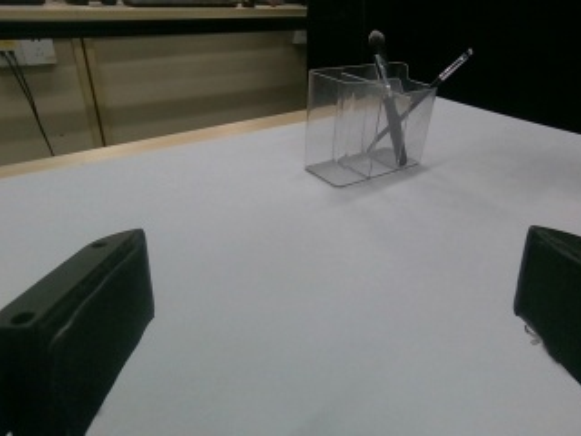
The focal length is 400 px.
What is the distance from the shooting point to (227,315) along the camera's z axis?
23.4 centimetres

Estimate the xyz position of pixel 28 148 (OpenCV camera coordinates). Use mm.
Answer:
(-859, -229, 1292)

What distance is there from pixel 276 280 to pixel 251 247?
0.041 metres

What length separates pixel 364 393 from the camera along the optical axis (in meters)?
0.192

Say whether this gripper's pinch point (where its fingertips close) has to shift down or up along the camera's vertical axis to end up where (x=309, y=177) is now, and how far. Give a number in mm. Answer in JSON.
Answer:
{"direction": "up", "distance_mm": 49}

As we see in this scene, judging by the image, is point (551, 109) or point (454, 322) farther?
point (551, 109)

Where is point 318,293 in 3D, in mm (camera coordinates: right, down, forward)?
(18, 49, 254)

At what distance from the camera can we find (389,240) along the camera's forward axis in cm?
30.9

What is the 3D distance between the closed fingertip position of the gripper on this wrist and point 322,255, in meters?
0.177

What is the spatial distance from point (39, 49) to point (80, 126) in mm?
265

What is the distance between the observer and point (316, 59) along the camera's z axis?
4.700ft

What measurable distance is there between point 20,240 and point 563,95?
96.0 cm

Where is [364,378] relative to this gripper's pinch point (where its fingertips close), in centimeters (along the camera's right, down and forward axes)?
(2.6, 7.4, 8.6)

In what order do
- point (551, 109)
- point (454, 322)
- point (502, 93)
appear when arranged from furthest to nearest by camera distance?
point (502, 93) > point (551, 109) > point (454, 322)

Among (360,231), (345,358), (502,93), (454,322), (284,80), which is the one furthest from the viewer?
(284,80)

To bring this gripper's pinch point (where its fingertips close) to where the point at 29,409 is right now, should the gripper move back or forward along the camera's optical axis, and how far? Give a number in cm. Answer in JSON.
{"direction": "back", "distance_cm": 5.7}

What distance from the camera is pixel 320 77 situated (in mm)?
358

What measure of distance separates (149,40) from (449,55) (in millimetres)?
1027

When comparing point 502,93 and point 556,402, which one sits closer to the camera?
point 556,402

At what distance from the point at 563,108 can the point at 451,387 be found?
84.7 centimetres

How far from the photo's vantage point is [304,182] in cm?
39.2

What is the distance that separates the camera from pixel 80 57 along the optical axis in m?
1.296

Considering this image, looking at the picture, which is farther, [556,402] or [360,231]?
[360,231]

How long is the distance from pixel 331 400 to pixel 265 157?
302mm

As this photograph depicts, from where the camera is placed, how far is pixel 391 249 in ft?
0.978

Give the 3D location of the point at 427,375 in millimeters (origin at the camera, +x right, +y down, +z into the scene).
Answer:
(71, 81, 203)

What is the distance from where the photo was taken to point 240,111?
177.7 cm
